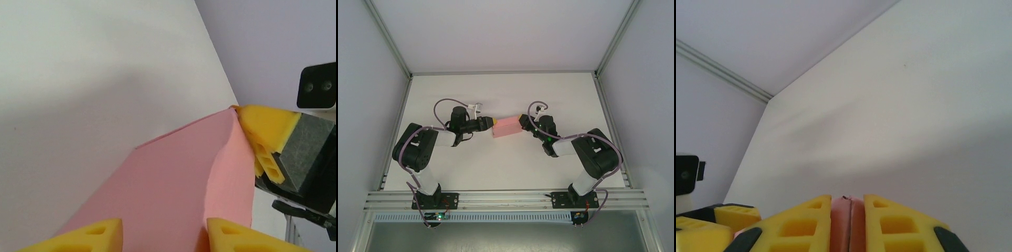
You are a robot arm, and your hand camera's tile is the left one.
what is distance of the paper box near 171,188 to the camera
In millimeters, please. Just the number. 128
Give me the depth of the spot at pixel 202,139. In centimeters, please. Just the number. 16.6
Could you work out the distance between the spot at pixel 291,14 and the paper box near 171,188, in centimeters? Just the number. 65.4
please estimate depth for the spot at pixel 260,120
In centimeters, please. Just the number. 18.5
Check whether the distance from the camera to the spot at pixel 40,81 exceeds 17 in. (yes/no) no
